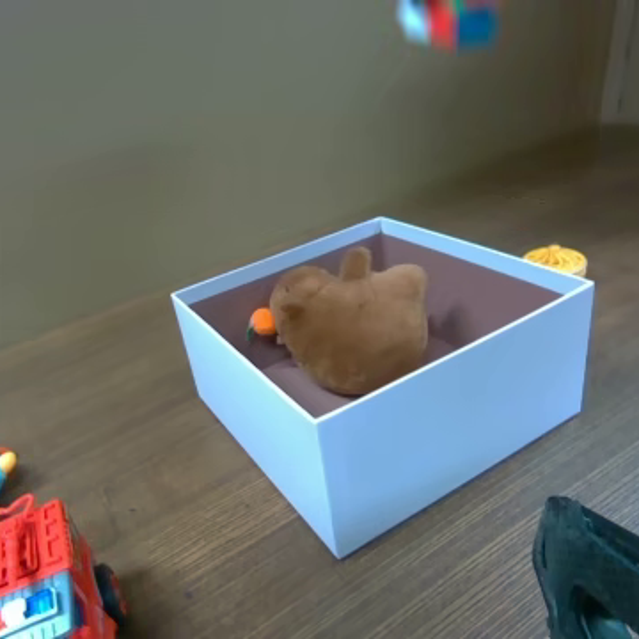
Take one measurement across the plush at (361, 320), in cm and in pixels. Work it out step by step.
Actual size ≈ 10.0 cm
Edges: (286, 345), (425, 299)
Size in the image = sqrt((425 - 286)^2 + (345 - 299)^2) = 146 px
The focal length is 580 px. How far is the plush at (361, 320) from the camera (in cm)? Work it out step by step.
Depth = focal length * actual size / size in the image = 580 * 10.0 / 146 = 39.7 cm
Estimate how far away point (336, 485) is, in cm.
27.1
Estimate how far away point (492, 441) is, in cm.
32.2
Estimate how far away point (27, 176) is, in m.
0.550
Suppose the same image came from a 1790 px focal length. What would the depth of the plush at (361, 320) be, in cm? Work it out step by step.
Depth = focal length * actual size / size in the image = 1790 * 10.0 / 146 = 122.6 cm
